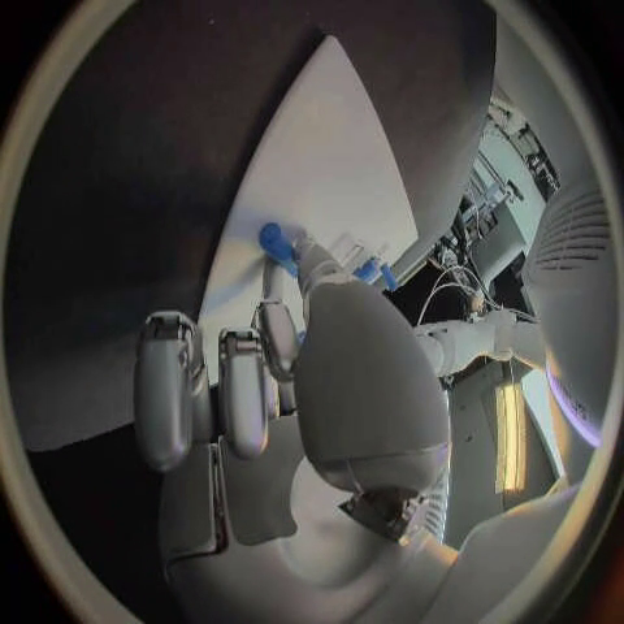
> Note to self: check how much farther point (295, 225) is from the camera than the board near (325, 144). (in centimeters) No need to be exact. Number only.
4
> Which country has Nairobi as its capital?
Kenya
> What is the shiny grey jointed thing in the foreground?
A robot hand
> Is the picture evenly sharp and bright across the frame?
No, it is somewhat soft and grainy, with dark areas around the edges and on the left.
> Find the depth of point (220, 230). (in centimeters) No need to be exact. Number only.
8
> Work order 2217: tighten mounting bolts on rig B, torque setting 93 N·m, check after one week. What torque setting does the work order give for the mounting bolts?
93 N·m
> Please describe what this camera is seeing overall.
A grey robotic hand reaches over a pale, flat surface where there are some small blue items. The view is through a round, wide-angle lens, with a dark area on the left. Cables, equipment and a bright yellowish strip can be seen on the right.
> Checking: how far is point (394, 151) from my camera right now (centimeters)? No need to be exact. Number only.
10
